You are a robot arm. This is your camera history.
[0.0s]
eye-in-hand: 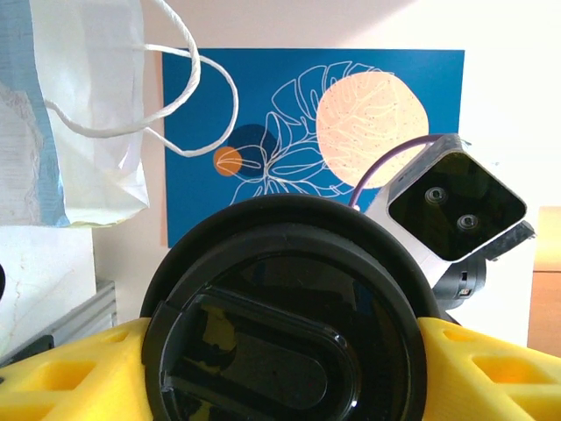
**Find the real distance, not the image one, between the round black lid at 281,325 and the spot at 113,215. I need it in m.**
~0.208 meters

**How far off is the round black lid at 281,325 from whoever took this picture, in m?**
~0.082 meters

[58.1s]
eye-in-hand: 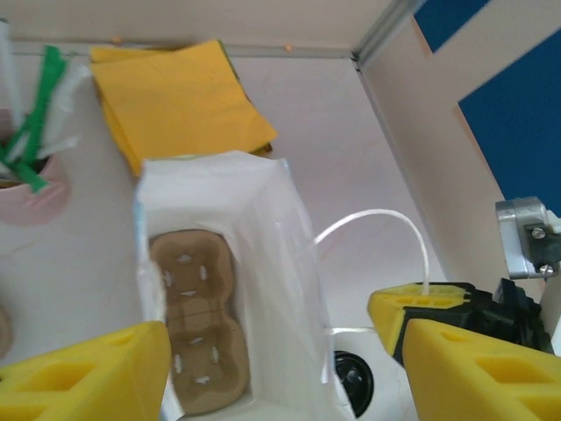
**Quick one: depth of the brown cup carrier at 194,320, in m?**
~0.417 meters

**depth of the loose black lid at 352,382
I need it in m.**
~0.490 meters

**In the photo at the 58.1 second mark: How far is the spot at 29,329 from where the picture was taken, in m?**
~0.388 meters

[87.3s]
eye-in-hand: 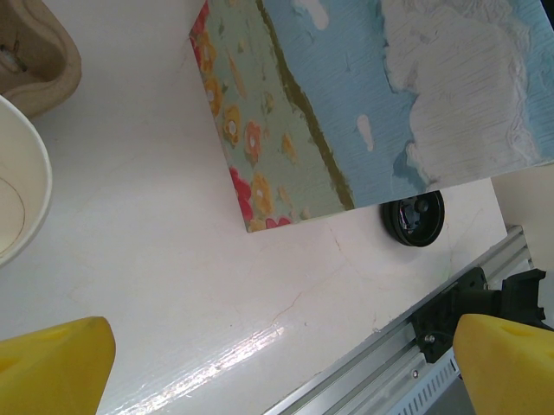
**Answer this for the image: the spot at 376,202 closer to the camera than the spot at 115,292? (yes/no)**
Yes

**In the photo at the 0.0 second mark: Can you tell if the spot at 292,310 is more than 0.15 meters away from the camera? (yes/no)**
No

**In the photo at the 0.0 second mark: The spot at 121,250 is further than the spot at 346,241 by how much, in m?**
~0.671 meters

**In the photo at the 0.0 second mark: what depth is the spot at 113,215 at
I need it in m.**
~0.249 meters

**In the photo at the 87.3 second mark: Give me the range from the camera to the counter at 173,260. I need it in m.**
~0.293 meters

